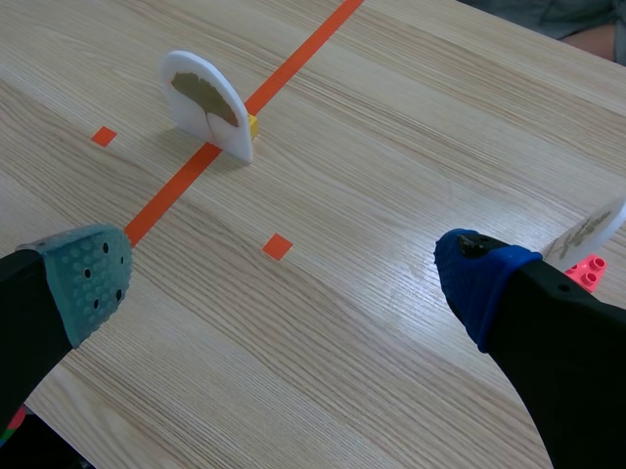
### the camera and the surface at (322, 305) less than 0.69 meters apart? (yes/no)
yes

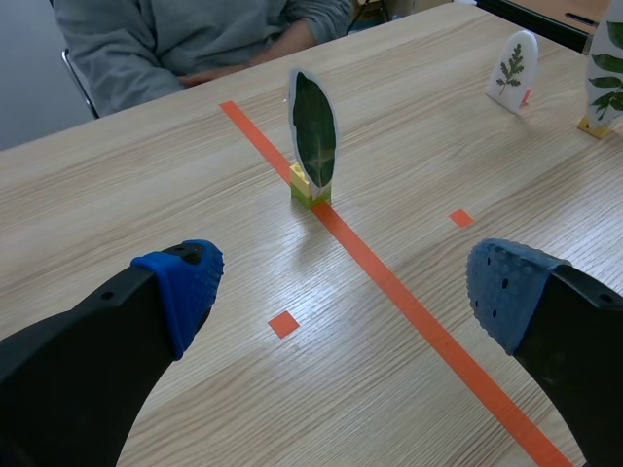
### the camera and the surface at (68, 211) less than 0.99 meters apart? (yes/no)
yes

